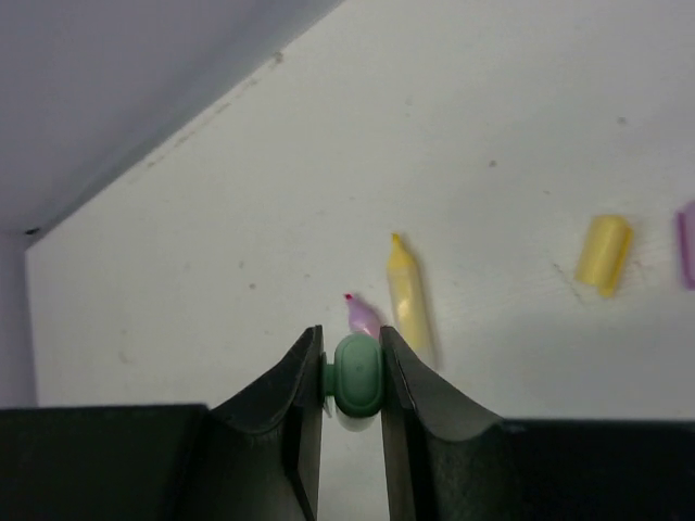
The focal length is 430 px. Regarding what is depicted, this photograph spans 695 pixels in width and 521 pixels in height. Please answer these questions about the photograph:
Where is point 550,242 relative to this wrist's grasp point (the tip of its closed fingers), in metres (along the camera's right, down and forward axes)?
(0.121, -0.033, 0.112)

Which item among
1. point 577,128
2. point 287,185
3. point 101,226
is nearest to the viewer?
point 577,128

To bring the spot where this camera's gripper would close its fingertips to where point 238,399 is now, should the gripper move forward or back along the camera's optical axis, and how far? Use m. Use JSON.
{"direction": "back", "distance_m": 0.063}

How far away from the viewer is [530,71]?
0.889ft

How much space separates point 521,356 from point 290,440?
0.225 m

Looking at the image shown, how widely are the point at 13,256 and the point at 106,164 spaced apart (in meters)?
0.365

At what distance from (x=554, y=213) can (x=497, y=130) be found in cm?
6.7

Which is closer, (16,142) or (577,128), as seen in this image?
(577,128)

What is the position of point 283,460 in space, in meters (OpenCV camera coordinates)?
(-0.012, 0.033, 0.073)

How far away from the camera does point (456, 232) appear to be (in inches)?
11.69

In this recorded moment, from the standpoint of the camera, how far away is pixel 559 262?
25.9 centimetres

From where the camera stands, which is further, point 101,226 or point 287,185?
point 101,226

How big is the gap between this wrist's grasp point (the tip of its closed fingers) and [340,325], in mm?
205

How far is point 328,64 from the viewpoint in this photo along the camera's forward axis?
1.205 ft

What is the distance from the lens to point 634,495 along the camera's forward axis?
29mm

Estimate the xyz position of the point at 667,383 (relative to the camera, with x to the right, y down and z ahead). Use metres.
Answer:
(0.167, 0.063, 0.226)

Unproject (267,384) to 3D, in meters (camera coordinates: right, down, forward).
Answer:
(-0.020, 0.026, 0.094)

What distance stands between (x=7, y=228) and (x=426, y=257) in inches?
29.45

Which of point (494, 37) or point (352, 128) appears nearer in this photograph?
point (494, 37)

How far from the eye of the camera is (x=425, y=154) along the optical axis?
1.024 feet

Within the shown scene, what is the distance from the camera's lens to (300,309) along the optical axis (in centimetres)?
37.8

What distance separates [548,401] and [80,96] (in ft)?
1.666

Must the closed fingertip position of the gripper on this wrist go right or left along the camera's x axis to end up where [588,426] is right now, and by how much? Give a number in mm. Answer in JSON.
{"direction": "right", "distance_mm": 19}

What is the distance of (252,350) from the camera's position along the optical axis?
0.412 metres

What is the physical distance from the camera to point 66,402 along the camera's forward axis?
649 millimetres

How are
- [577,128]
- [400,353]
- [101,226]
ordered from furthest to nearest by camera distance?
[101,226] → [577,128] → [400,353]

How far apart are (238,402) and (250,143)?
0.378 meters
